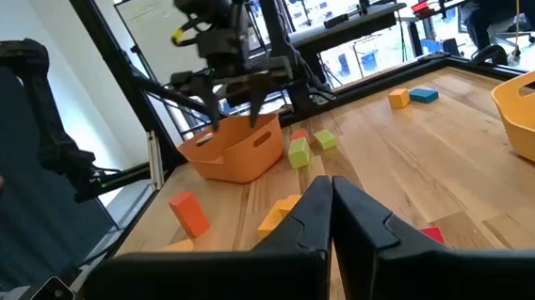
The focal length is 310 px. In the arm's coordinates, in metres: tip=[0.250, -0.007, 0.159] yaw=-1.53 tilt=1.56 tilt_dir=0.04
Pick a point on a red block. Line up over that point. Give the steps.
Red block: pixel (184, 204)
Going straight down, the gripper lands: below the image
Error right in the image ≈ -0.236 m
Error up in the image ≈ 0.274 m
Image right, in the arm's axes = (cos(yaw), sin(yaw)) = (cos(-1.53), sin(-1.53)) = (0.041, -0.999)
Image up, in the arm's axes = (-sin(yaw), cos(yaw)) = (0.999, 0.041)
Move = error right × image right + error up × image up = -0.236 × (0.041, -0.999) + 0.274 × (0.999, 0.041) = (0.264, 0.247) m
New position = tip + move = (0.250, -0.007) + (0.264, 0.247) = (0.514, 0.240) m
Distance to move = √(0.264² + 0.247²) = 0.362 m
Lined up already (within 0.02 m)? 0.362 ≥ 0.02, so no
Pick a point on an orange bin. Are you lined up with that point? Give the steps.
Orange bin: pixel (230, 158)
Going straight down, the gripper lands: below the image
Error right in the image ≈ -0.190 m
Error up in the image ≈ 0.387 m
Image right, in the arm's axes = (cos(yaw), sin(yaw)) = (cos(-1.53), sin(-1.53)) = (0.041, -0.999)
Image up, in the arm's axes = (-sin(yaw), cos(yaw)) = (0.999, 0.041)
Move = error right × image right + error up × image up = -0.190 × (0.041, -0.999) + 0.387 × (0.999, 0.041) = (0.379, 0.206) m
New position = tip + move = (0.250, -0.007) + (0.379, 0.206) = (0.629, 0.199) m
Distance to move = √(0.379² + 0.206²) = 0.431 m
Lined up (within 0.02 m)? 0.431 ≥ 0.02, so no
